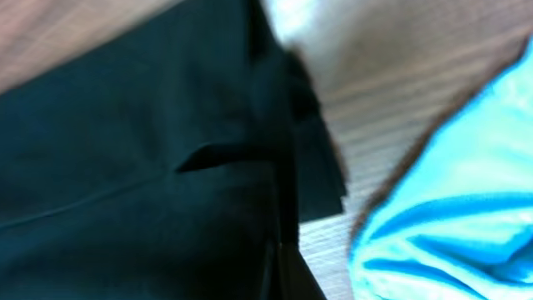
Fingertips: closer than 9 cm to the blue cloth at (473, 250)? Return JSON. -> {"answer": false}
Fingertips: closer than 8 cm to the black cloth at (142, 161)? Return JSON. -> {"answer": false}
